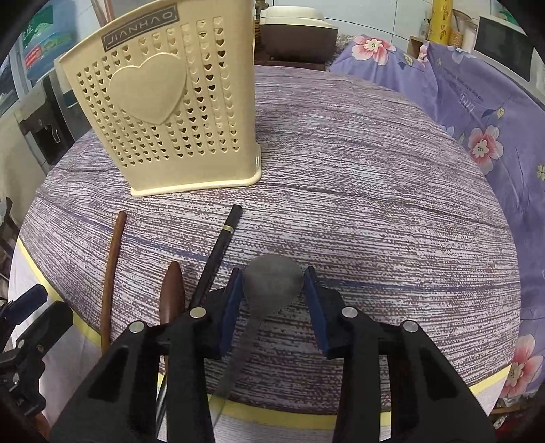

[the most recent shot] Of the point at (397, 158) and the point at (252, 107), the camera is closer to the point at (252, 107).
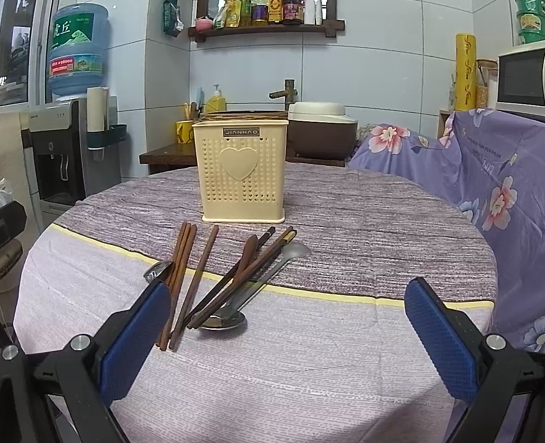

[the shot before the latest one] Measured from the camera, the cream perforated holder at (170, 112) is 11.3 centimeters away.
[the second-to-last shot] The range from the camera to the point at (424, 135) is 23.5 centimeters.
